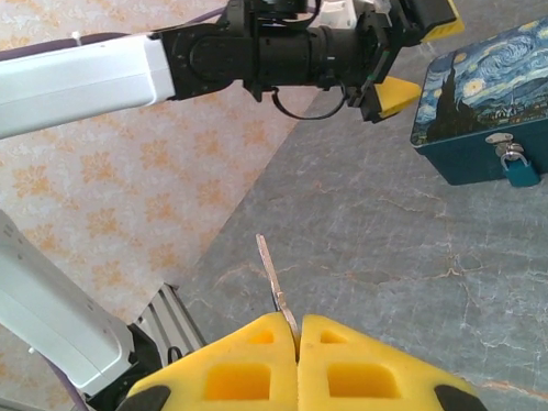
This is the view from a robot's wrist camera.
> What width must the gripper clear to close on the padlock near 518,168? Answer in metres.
Probably around 0.025 m.
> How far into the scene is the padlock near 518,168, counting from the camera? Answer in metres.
Its depth is about 0.384 m.
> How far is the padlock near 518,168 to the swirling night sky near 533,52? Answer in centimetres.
Just about 10.5 cm.
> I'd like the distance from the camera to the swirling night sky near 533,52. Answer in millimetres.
Around 383 mm.
